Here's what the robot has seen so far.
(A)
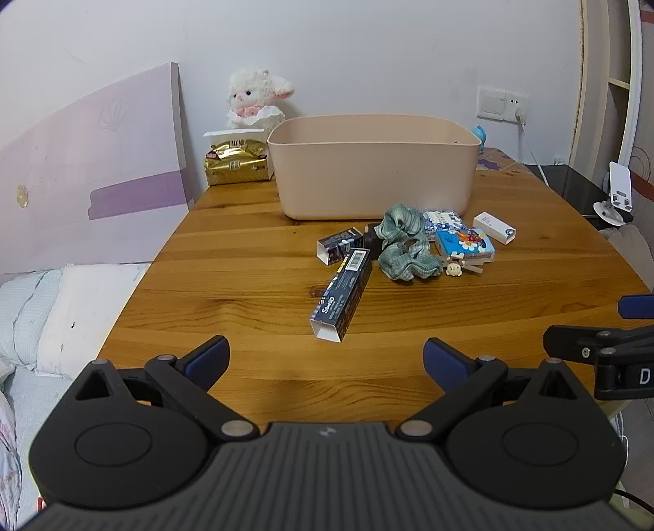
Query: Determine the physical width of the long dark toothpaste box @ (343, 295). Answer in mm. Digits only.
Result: 35
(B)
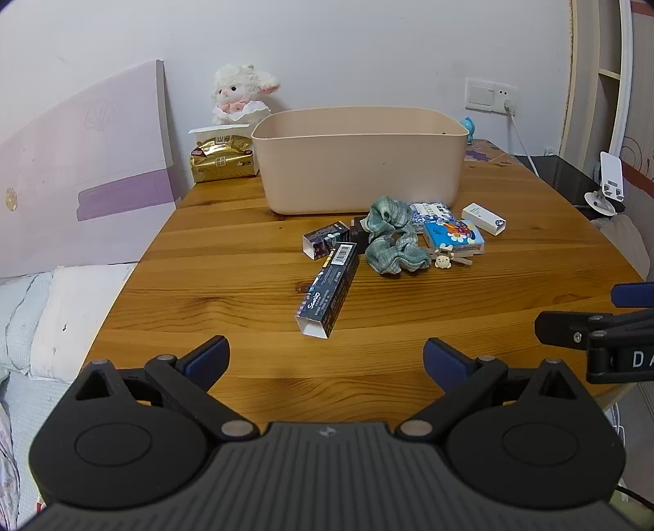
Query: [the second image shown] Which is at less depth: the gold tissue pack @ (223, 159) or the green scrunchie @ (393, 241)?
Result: green scrunchie
